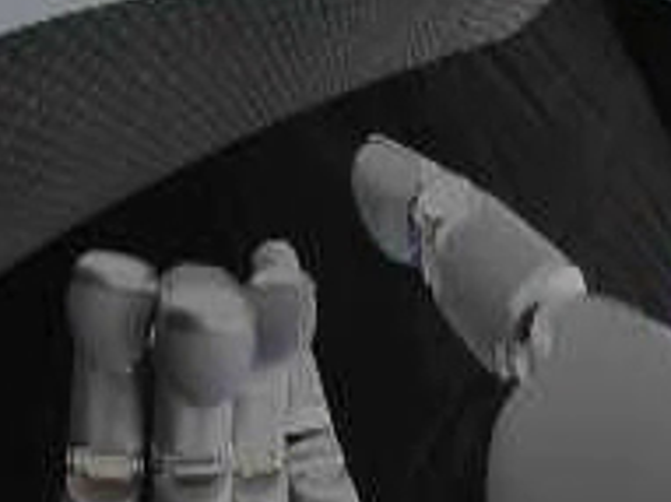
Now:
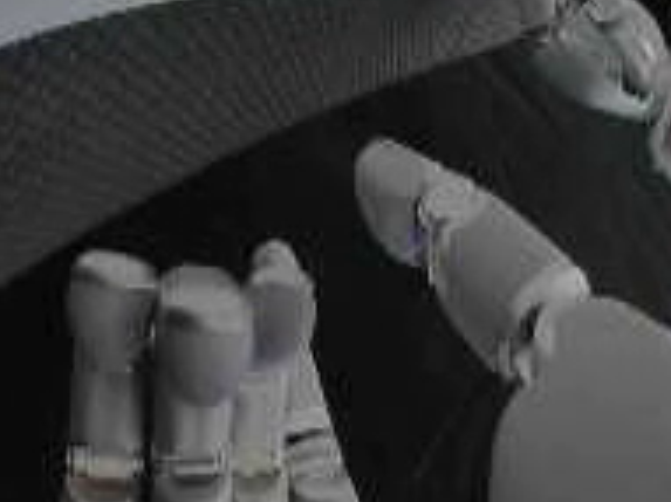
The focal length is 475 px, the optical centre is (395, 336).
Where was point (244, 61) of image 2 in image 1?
[240, 53]
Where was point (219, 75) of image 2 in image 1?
[216, 66]
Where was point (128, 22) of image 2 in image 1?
[126, 13]
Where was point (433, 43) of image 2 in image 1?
[429, 38]
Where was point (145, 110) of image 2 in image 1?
[143, 100]
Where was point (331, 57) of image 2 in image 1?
[327, 51]
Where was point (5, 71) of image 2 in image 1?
[7, 59]
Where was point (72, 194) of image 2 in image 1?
[70, 182]
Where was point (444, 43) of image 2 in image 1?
[439, 38]
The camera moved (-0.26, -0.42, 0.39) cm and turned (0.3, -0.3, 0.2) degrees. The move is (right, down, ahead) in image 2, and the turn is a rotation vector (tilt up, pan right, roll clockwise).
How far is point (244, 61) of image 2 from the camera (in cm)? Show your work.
Match in image 1: (240, 53)
Lens distortion: too large to triangulate
Depth by eye ≈ 23.6 cm
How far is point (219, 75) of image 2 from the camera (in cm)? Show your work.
Match in image 1: (216, 66)
Lens distortion: too large to triangulate
Depth by eye ≈ 22.9 cm
